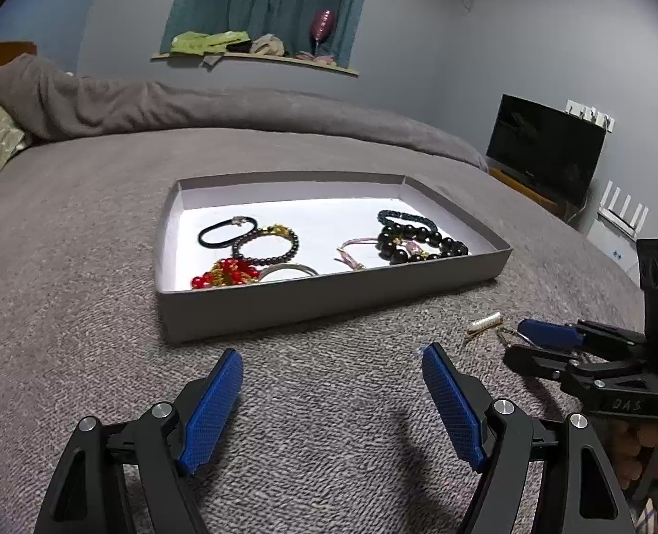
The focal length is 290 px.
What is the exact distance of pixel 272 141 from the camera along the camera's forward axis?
0.603 meters

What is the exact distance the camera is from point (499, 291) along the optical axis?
0.788ft

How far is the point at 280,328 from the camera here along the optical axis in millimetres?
168

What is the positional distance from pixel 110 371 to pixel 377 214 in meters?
0.303

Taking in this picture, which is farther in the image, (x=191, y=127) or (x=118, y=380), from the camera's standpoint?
(x=191, y=127)

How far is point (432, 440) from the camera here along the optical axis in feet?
0.383

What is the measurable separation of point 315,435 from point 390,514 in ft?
0.170

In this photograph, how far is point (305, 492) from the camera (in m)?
0.091

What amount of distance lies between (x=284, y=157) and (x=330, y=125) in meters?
0.336

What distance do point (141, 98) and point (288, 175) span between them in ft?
2.239

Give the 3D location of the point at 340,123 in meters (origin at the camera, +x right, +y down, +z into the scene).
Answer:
(0.031, -0.418, 0.761)

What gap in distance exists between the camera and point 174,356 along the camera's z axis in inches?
5.40

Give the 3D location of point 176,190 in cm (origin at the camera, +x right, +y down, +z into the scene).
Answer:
(-15.3, -7.8, 25.2)

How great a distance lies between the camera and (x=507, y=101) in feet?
4.163

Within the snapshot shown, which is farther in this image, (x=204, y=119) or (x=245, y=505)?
(x=204, y=119)

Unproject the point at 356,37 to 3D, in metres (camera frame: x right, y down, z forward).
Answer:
(0.205, -1.843, 1.756)

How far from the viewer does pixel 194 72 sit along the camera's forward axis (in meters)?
1.567

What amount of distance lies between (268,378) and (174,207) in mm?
189

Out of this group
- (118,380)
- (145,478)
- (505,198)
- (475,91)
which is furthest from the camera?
(475,91)

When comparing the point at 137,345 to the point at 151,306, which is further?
the point at 151,306

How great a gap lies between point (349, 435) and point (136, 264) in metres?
0.196

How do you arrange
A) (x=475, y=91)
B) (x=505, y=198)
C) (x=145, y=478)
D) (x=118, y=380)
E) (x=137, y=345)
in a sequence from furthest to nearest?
(x=475, y=91) → (x=505, y=198) → (x=137, y=345) → (x=118, y=380) → (x=145, y=478)

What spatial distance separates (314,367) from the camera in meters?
0.150
